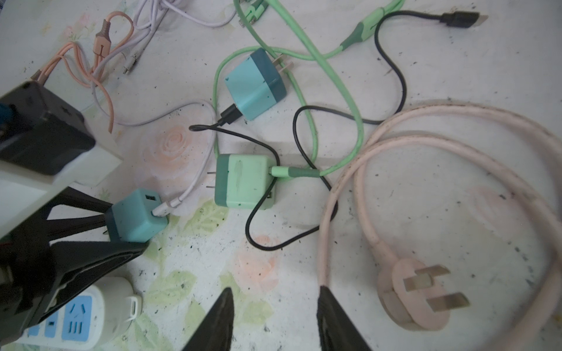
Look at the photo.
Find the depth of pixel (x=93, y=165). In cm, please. 11.6 centimetres or so.
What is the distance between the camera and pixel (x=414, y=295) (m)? Pixel (x=414, y=295) sits about 0.113 metres away.
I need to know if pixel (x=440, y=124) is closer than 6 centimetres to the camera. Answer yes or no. No.
